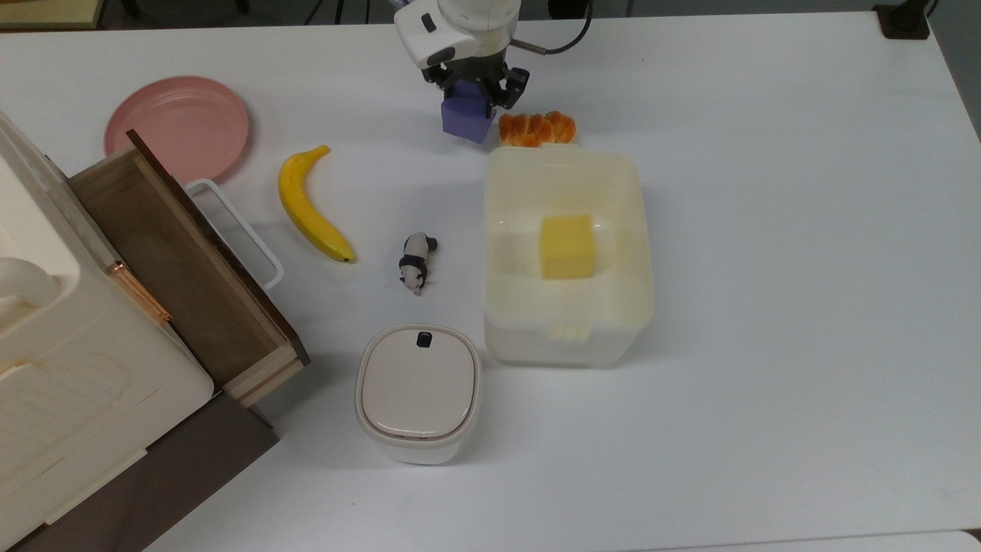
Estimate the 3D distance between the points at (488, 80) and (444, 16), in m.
0.139
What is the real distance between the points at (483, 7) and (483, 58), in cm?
9.4
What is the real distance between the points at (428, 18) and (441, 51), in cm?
3.6
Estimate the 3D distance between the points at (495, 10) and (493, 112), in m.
0.236
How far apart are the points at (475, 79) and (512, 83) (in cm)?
4.6
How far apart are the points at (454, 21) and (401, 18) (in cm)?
6.1
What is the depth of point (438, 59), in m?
0.725
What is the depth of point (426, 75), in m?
0.868
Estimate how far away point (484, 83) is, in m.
0.833
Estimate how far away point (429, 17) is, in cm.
71.2
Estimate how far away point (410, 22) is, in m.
0.716
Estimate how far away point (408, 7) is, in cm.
71.9
